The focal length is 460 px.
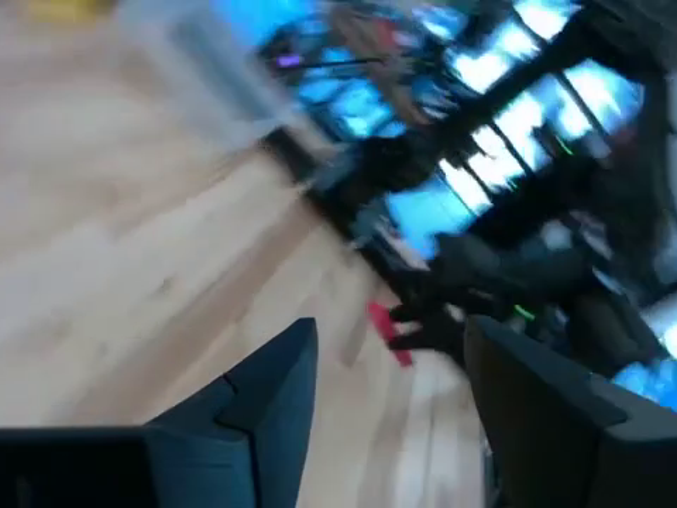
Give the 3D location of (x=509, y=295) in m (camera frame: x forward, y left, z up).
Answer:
(0.404, -0.153, -0.037)

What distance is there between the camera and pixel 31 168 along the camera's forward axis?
1.096ft

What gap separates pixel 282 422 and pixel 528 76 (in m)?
0.557

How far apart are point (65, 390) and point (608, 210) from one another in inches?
17.01

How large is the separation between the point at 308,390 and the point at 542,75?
544 mm

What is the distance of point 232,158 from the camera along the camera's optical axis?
21.73 inches

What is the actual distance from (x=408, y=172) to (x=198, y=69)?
0.284 m

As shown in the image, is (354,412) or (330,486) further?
(354,412)

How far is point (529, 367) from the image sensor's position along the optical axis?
7.6cm

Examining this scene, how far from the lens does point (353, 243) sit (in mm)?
647

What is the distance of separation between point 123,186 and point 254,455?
1.261 feet

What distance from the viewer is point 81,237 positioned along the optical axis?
0.331 m

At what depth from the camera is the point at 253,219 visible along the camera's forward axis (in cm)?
51.2

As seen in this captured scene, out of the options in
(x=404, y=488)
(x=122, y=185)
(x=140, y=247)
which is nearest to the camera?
(x=140, y=247)

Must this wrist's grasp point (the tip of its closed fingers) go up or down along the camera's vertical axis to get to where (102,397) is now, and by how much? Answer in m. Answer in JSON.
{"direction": "down", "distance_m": 0.067}

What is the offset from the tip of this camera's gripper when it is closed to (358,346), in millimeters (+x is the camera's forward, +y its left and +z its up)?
(414, -11, -86)

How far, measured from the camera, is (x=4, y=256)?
284mm

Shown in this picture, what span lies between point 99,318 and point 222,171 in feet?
0.835

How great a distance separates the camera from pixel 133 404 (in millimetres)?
289

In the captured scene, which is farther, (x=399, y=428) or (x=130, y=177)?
(x=399, y=428)

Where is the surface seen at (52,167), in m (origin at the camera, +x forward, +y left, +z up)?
(0.350, 0.217, 0.066)

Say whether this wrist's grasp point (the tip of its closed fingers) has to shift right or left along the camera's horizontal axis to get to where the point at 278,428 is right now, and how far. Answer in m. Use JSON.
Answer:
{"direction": "left", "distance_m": 0.022}

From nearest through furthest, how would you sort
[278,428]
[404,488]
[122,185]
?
[278,428]
[122,185]
[404,488]

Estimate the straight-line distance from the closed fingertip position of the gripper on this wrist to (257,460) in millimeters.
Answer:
53

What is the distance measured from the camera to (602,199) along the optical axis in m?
0.404

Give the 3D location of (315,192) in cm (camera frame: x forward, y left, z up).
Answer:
(64.7, 3.2, 8.6)

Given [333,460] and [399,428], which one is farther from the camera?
[399,428]
